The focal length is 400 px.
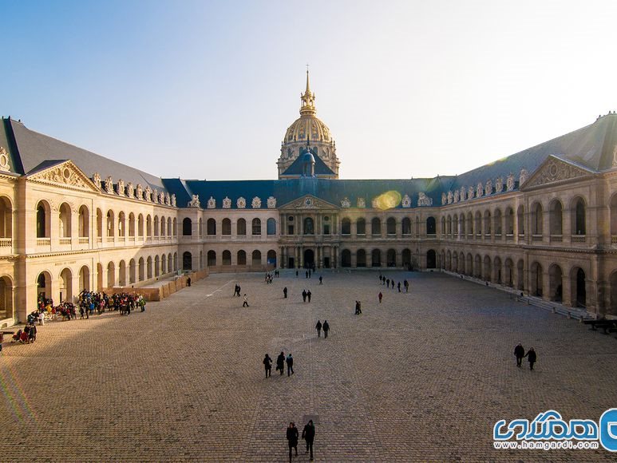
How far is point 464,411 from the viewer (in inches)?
618

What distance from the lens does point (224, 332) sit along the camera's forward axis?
28.0 meters

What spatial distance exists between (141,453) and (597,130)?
132 feet

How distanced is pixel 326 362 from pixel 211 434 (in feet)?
28.2

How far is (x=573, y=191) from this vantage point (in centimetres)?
3350

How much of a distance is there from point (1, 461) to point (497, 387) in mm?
19067

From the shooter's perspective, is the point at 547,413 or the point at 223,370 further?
the point at 223,370

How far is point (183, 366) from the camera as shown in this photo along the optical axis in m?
21.0

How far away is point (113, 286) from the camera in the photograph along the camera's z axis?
145 feet

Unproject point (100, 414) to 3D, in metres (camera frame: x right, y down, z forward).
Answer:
(-8.24, 7.24, 15.71)

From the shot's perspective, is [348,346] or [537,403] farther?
[348,346]

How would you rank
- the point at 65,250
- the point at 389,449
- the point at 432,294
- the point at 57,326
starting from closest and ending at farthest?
1. the point at 389,449
2. the point at 57,326
3. the point at 65,250
4. the point at 432,294

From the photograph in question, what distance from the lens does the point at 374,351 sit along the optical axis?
23.4 meters

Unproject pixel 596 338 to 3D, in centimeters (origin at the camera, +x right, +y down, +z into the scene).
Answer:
(1867, 691, 2579)

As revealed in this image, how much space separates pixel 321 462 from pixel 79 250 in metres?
34.1

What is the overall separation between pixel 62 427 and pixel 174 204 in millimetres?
55005

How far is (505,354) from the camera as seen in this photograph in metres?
22.5

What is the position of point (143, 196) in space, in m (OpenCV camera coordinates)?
(-23.04, -4.83, 55.41)

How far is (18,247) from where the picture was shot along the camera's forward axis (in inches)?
1217

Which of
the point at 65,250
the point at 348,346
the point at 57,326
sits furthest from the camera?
the point at 65,250

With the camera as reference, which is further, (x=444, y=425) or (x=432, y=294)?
(x=432, y=294)

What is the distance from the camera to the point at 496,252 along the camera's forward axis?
48182 mm

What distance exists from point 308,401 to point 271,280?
130 feet
